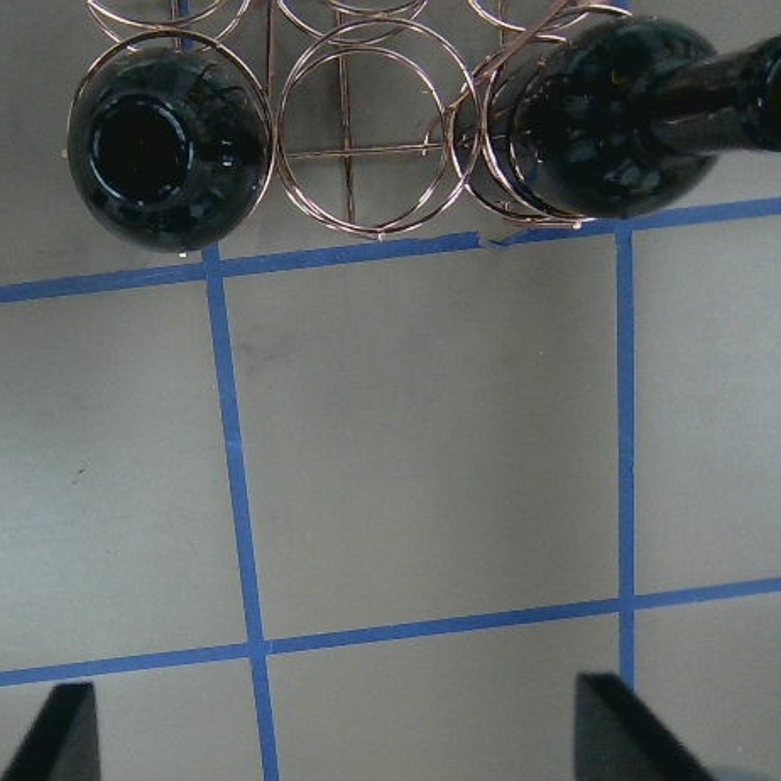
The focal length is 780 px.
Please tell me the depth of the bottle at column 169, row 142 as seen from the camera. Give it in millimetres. Approximately 188 millimetres.
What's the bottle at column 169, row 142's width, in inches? Approximately 2.9 inches.
